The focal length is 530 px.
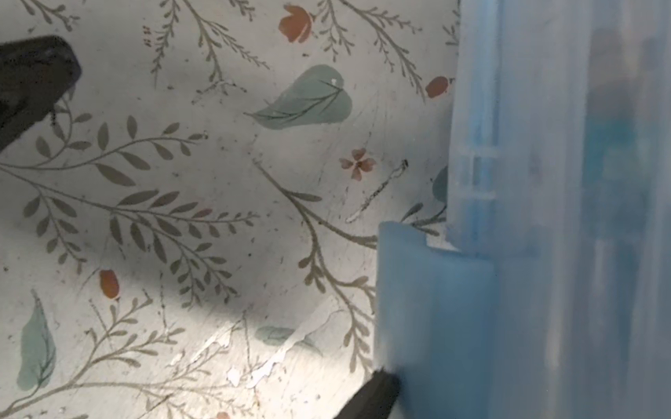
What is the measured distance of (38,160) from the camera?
202 millimetres

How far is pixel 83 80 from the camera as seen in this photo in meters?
0.197

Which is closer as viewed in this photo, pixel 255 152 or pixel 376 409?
pixel 376 409

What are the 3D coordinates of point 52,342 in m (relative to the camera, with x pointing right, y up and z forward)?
(-0.092, -0.041, 0.210)

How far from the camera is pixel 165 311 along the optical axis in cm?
20.4

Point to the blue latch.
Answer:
(435,327)

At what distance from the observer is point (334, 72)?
185 millimetres

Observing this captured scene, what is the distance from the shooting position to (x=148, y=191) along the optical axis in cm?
19.9

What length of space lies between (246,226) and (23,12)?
0.097 m

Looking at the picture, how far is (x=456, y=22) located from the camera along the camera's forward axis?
176 millimetres

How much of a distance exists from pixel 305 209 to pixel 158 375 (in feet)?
0.244

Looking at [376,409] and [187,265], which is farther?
[187,265]

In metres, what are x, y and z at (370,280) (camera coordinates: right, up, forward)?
(0.014, -0.023, 0.193)

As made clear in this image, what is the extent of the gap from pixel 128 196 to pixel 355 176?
0.077 m

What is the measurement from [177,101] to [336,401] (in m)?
0.113

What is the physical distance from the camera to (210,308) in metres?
0.202

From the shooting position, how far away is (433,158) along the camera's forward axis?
184 mm
